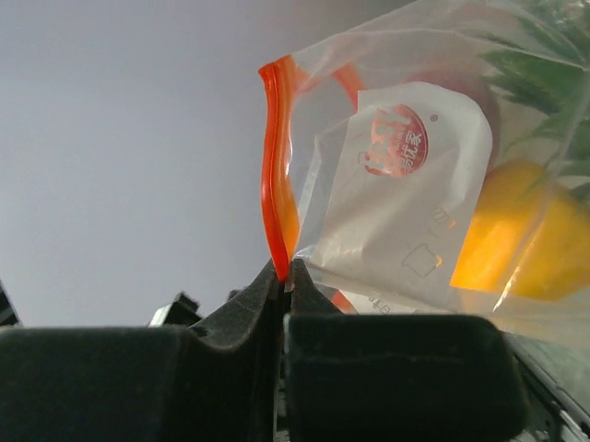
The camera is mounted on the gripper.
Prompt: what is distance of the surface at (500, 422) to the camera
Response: 0.028m

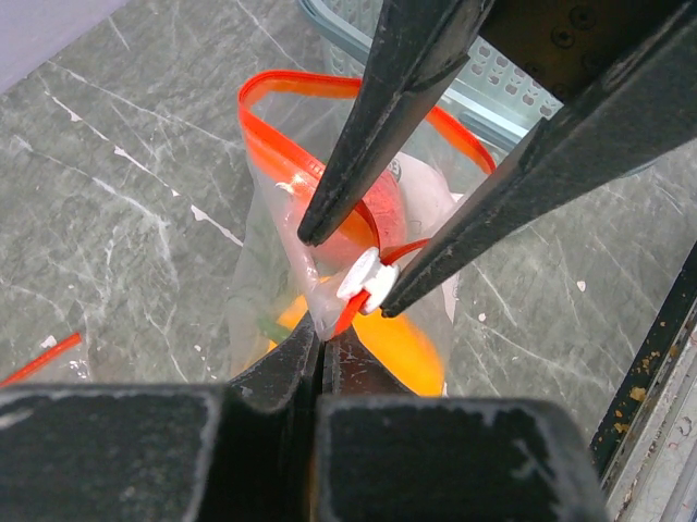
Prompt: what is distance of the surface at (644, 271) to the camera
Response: 0.420m

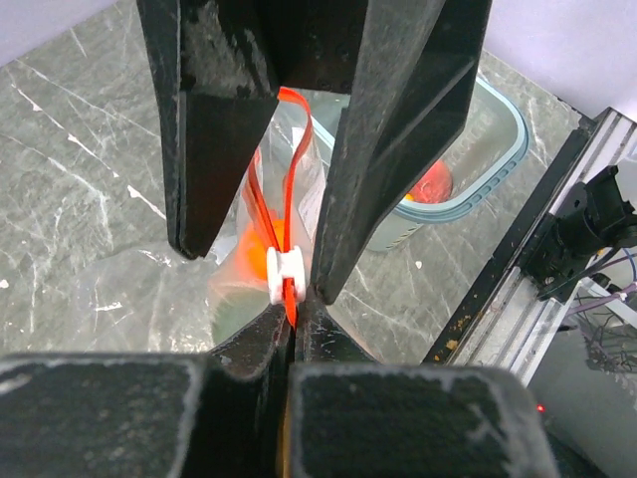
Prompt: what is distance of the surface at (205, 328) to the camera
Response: 0.455m

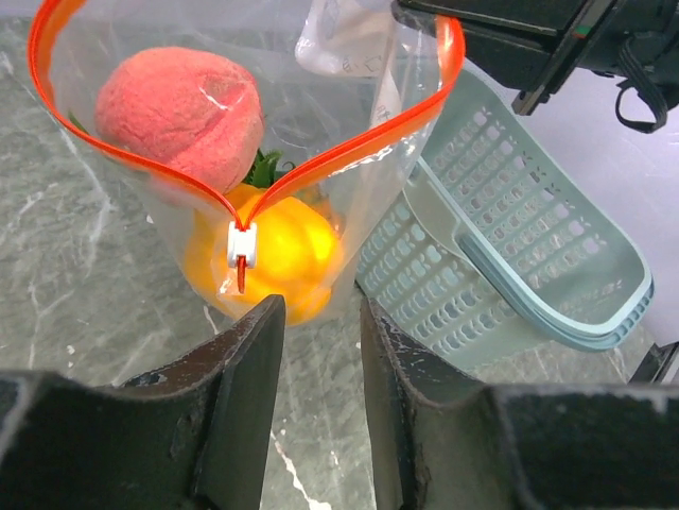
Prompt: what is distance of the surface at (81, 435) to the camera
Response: 0.038m

